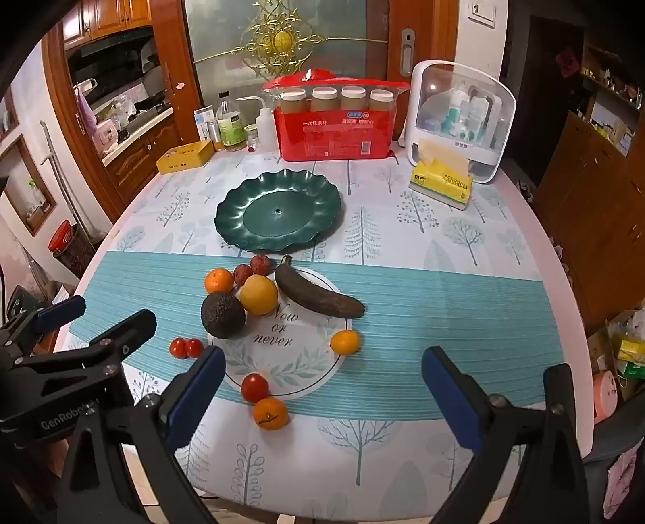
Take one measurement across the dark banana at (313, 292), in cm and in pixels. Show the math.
Real span ≈ 13.0 cm
Edges: (276, 268), (352, 318)
Span in the image = √((352 − 276)² + (318 − 268)²) = 91 px
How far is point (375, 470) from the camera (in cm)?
21.7
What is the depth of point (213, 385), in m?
0.10
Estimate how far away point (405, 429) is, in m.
0.24
